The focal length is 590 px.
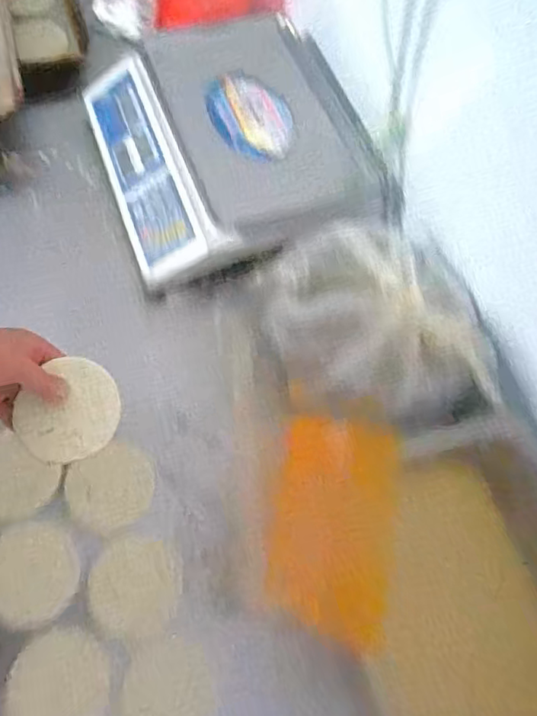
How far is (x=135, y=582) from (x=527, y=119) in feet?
2.12

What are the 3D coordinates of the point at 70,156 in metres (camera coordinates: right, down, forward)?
(-0.294, -0.298, 0.791)

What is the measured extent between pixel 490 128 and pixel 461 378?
28.1 centimetres

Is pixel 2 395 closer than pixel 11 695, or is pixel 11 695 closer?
pixel 2 395

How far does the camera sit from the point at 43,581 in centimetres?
62.2

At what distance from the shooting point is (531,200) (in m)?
0.69

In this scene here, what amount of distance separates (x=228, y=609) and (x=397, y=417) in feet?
0.87

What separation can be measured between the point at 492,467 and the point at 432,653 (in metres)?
0.20

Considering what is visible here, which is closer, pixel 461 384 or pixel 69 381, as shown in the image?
pixel 69 381

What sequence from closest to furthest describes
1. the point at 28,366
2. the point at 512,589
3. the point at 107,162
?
the point at 28,366 < the point at 512,589 < the point at 107,162

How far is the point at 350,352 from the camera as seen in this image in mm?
650

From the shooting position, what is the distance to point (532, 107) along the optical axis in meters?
0.65

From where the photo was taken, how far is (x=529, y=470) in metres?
0.69

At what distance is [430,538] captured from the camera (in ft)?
2.31

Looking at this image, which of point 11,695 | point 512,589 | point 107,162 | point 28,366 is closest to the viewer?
point 28,366

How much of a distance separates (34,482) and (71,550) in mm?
84

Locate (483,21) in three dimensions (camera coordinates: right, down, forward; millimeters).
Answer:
(218, -357, 610)

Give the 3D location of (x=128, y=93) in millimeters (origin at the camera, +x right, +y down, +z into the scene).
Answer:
(-204, -382, 773)

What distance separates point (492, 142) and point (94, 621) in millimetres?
666

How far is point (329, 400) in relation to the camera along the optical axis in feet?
2.22

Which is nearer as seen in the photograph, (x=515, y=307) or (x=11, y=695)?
(x=11, y=695)

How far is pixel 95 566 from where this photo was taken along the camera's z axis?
63.6 centimetres

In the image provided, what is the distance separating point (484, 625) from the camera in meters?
0.69
